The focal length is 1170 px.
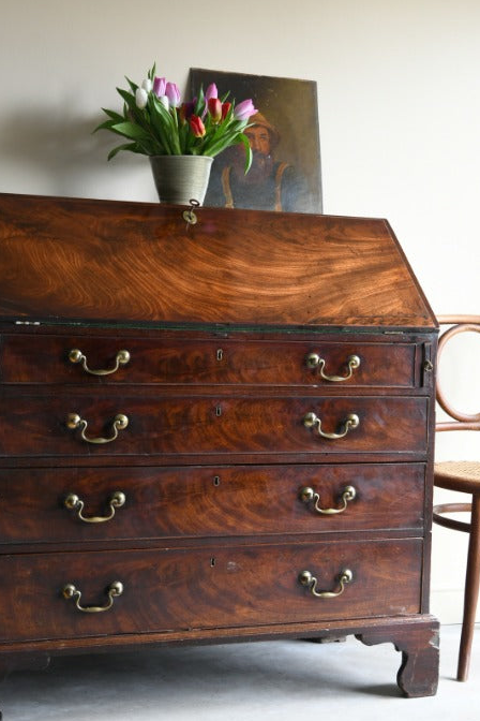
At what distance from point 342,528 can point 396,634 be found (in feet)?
1.05

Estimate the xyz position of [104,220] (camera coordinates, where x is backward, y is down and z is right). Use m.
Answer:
(-2.80, -0.34, -0.33)

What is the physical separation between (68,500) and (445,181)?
170cm

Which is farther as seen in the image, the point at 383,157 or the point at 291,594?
the point at 383,157

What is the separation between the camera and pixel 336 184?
3529mm

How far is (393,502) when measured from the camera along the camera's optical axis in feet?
9.61

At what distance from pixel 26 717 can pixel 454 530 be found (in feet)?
4.79

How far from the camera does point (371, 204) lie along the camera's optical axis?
358 centimetres

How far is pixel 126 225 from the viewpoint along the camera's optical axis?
9.25 feet

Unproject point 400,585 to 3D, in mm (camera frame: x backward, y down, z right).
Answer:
(-2956, 565, 404)

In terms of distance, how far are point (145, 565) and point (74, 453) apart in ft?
1.04

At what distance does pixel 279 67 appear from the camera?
3.45 meters

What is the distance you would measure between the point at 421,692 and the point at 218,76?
1789 mm

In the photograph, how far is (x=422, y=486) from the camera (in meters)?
2.95

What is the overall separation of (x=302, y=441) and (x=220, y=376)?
27 centimetres

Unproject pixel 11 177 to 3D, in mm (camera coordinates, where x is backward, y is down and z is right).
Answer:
(-3194, -502, -628)

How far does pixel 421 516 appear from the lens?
2958 millimetres

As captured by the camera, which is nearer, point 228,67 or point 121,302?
point 121,302

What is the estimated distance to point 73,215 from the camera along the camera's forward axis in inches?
110

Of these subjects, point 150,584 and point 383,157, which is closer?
point 150,584

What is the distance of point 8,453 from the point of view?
2591mm
